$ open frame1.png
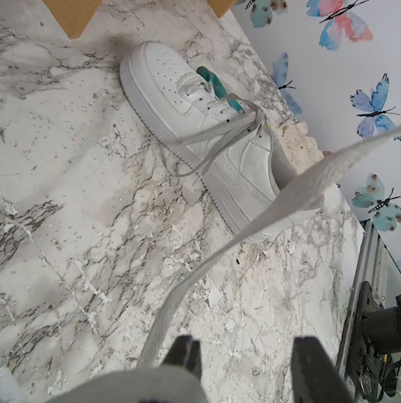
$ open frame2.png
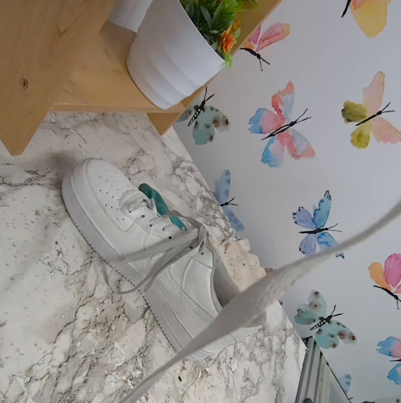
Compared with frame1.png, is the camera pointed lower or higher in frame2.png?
Higher.
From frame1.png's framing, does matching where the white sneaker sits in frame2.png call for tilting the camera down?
No.
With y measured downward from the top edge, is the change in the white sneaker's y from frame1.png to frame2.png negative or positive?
Positive.
